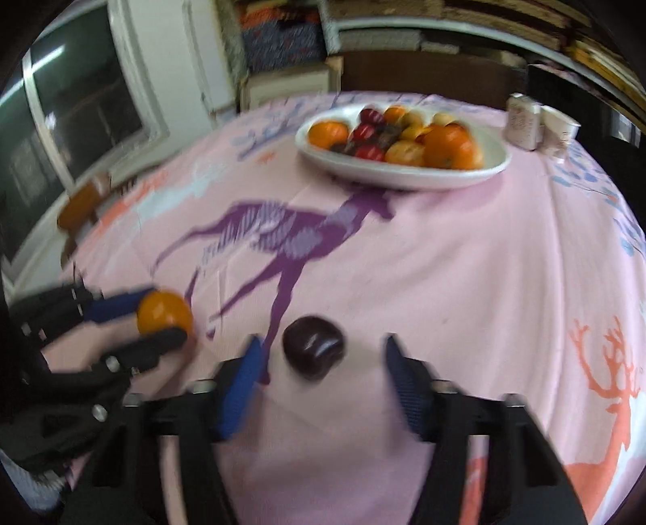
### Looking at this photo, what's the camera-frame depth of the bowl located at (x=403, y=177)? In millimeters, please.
Roughly 179 mm.

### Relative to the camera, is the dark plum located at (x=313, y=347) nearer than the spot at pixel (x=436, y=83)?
Yes.

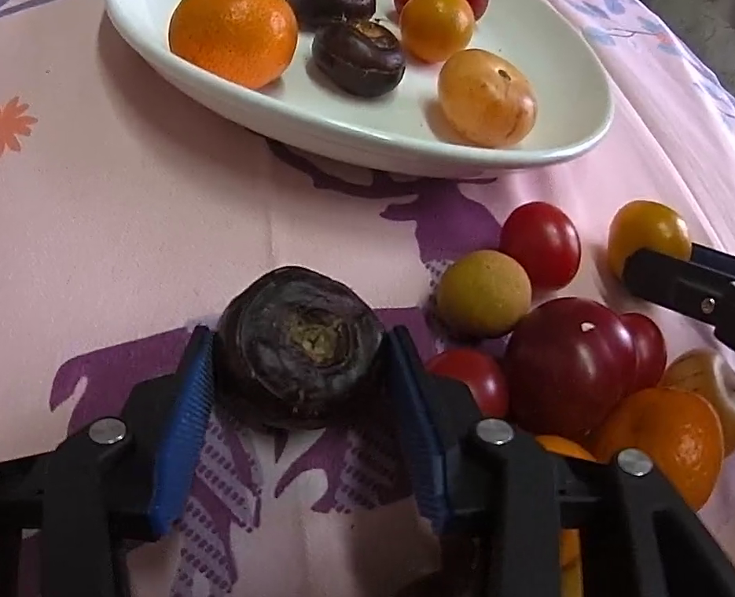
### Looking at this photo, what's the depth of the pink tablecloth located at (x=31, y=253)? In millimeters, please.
Roughly 121 mm.

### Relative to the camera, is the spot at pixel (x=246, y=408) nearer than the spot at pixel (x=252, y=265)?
Yes.

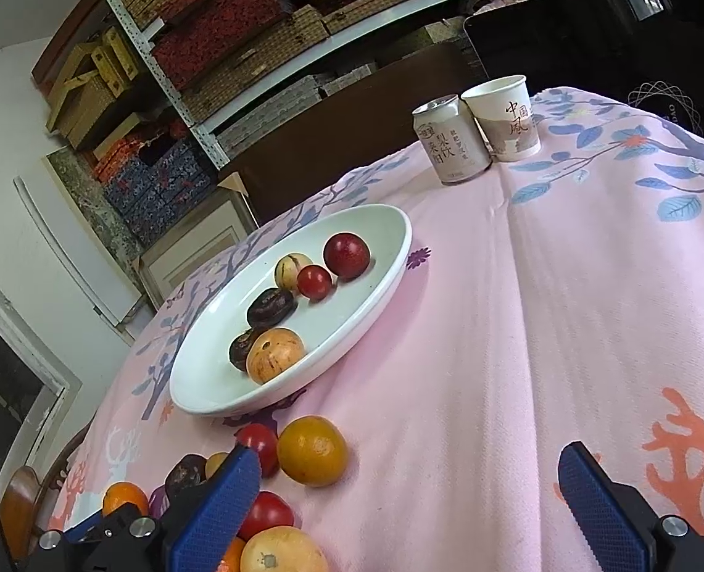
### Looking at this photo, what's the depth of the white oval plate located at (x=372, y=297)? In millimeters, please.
Roughly 230 mm.

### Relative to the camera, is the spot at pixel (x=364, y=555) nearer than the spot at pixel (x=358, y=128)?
Yes.

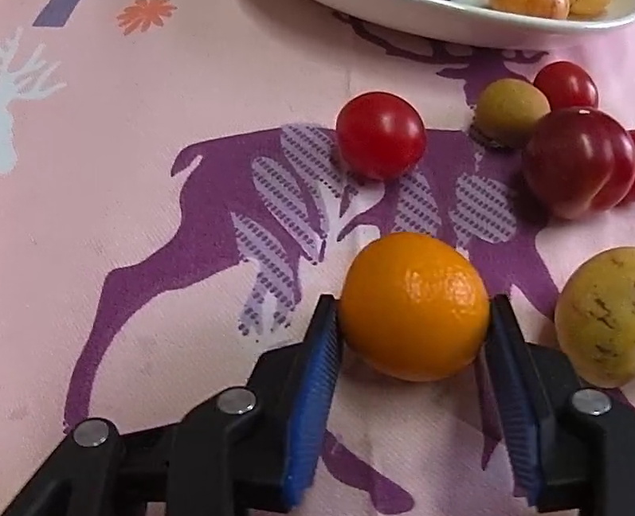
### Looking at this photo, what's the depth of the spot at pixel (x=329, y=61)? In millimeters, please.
Roughly 202 mm.

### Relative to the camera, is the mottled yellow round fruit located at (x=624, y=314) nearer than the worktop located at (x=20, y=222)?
Yes.

